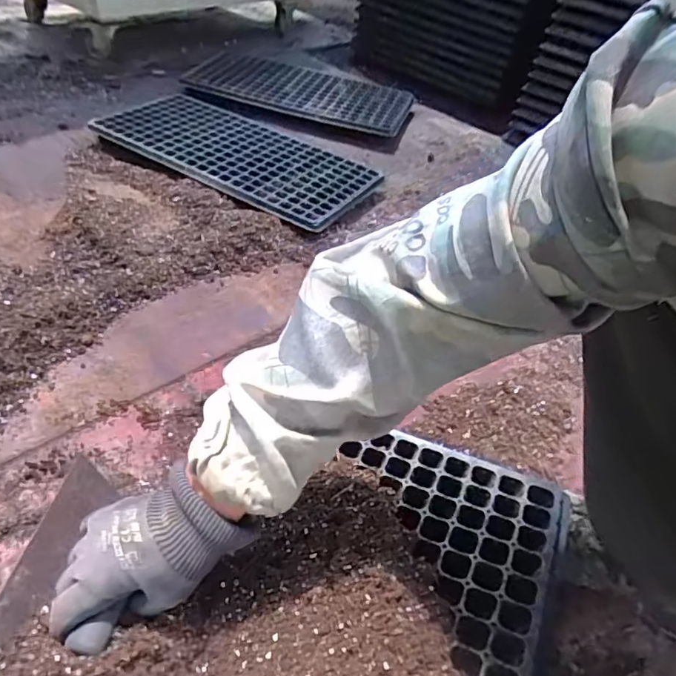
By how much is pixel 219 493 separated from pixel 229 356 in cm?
36.1

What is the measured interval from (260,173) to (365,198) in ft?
0.666

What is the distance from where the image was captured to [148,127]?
41.78 inches

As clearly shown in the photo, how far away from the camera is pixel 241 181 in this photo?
93.5cm

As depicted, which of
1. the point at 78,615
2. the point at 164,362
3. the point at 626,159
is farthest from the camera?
the point at 164,362

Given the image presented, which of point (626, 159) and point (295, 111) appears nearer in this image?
point (626, 159)

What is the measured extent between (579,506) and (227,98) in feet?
3.883

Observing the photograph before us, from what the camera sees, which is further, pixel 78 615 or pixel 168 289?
pixel 168 289

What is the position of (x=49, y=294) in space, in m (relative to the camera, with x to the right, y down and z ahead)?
(-0.387, -0.058, 0.644)

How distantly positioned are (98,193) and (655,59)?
879 millimetres

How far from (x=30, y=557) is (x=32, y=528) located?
125mm

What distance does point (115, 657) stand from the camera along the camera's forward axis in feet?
0.974

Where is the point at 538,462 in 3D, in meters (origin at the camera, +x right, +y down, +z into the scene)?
(0.228, 0.149, 0.638)

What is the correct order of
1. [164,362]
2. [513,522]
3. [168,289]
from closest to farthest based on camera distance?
[513,522] → [164,362] → [168,289]

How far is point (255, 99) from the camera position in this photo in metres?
1.306

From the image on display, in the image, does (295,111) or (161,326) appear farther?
(295,111)

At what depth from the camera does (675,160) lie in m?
0.213

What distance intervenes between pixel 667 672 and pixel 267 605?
1.220 ft

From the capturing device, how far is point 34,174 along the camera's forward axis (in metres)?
0.910

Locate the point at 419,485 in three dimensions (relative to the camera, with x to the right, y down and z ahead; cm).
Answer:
(7.5, 14.4, 50.5)

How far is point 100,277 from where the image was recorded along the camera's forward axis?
0.705 metres

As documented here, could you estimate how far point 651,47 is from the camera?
23.3cm

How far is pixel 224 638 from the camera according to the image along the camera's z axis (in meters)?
0.351
